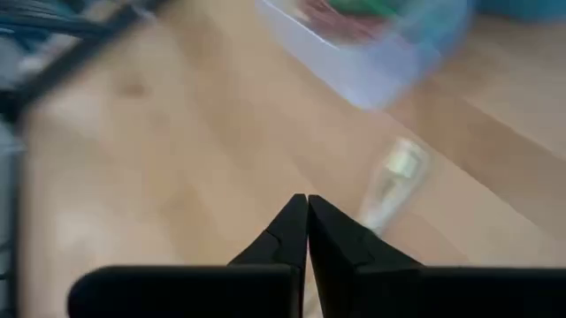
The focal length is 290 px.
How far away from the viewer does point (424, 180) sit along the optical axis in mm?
221

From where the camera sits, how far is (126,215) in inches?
12.83

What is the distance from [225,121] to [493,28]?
0.924 ft

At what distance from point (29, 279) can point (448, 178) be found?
1.512ft

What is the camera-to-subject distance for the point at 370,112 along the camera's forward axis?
0.880ft

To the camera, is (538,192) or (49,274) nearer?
(538,192)

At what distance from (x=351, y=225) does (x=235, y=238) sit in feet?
0.65

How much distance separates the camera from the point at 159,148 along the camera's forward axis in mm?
359

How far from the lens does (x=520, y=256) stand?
0.18 meters

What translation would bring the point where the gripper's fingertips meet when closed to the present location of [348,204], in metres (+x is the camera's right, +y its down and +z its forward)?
(0.043, 0.019, 0.126)

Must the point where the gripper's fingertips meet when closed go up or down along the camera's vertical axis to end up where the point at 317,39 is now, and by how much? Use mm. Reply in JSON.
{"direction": "up", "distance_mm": 111}

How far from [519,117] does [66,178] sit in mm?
529

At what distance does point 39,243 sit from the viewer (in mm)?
362

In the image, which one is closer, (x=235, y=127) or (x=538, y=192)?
(x=538, y=192)

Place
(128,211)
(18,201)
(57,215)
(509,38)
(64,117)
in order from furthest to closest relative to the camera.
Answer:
1. (64,117)
2. (18,201)
3. (57,215)
4. (128,211)
5. (509,38)

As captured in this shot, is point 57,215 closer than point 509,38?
No

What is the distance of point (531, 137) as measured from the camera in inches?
8.17

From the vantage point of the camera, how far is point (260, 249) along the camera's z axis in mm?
65

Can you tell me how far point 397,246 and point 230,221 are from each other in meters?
0.15

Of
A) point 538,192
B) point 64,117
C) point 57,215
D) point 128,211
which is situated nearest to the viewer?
point 538,192

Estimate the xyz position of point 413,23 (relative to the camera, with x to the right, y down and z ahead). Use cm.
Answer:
(9.3, -9.6, 20.2)

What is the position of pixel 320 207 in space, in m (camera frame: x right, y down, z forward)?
(0.012, 0.016, 0.093)

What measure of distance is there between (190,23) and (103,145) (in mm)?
245

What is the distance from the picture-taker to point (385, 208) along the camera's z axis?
21.6 cm

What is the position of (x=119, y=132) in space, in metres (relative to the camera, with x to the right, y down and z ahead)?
(-0.235, -0.038, 0.411)

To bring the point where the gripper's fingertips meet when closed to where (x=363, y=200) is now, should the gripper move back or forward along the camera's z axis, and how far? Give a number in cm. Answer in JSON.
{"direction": "forward", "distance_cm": 12.3}

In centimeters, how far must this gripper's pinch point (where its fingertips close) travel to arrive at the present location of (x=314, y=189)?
14.5
